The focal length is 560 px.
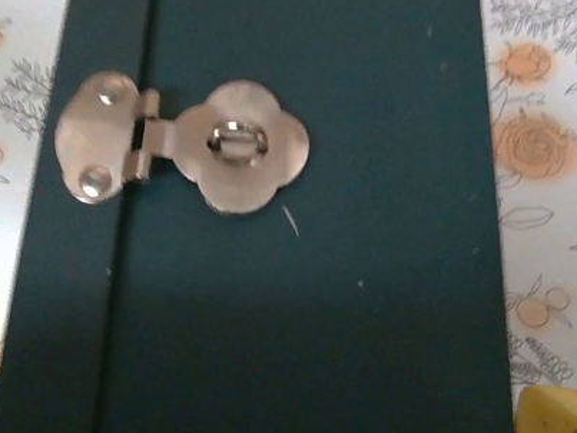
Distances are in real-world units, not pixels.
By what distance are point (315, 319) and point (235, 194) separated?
2.3cm

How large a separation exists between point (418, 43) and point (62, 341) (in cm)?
7.8

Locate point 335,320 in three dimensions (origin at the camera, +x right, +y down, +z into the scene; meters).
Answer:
(0.007, 0.016, 0.086)

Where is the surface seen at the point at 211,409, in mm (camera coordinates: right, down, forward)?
(-11, 28, 81)

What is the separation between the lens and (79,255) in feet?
0.274

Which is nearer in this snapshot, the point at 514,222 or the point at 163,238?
the point at 163,238

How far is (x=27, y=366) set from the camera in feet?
0.257

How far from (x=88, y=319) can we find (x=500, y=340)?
6.2 centimetres

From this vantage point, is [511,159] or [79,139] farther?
[511,159]

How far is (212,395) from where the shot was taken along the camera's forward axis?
0.081 m

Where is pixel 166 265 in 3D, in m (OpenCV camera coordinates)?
(-0.019, 0.008, 0.086)

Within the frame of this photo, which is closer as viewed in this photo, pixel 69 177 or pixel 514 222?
pixel 69 177

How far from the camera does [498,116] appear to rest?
0.237 metres

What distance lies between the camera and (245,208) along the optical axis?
3.42 inches

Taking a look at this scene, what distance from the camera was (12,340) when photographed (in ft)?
0.259

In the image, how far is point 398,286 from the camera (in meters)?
0.088

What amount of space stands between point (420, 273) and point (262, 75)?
4.2 centimetres

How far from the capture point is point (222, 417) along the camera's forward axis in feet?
0.264

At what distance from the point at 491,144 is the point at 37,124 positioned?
0.194 m

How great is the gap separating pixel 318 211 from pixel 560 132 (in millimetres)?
183

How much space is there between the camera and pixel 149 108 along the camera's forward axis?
0.291ft
